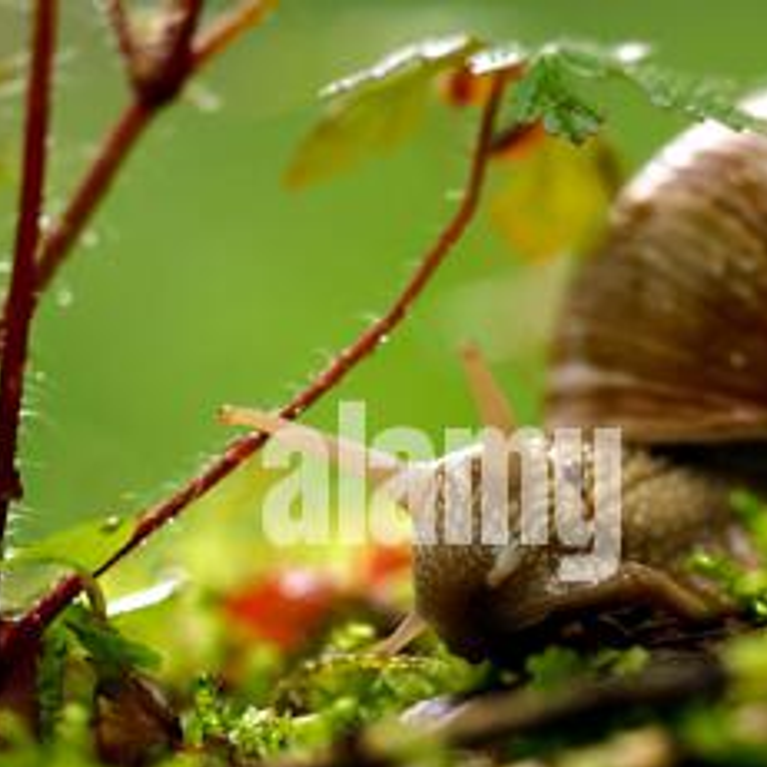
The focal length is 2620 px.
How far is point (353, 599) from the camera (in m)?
0.226
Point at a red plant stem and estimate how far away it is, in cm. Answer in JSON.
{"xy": [300, 400], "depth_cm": 18.5}
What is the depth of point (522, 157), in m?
0.215
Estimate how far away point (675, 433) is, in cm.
22.7
